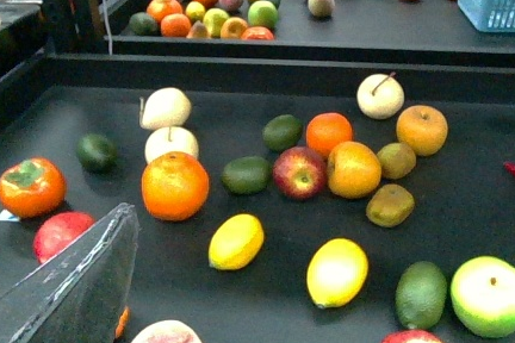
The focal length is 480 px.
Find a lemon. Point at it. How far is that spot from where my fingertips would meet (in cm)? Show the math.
Where the fingertips would meet: at (325, 223), depth ~ 10.0 cm
Lemon: at (337, 272), depth ~ 53.9 cm
Ahead = object depth - fingertip depth = 53.9 - 10.0 = 43.9 cm
Right of the fingertips ~ 4.8 cm
Down from the fingertips ~ 15.5 cm
Straight-line distance = sqrt(ahead**2 + right**2 + down**2) = sqrt(43.9**2 + 4.8**2 + 15.5**2) = 46.8 cm
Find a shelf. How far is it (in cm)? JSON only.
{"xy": [324, 69], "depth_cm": 97.5}
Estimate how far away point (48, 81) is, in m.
1.010
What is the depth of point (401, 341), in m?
0.449
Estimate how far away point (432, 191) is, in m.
0.729
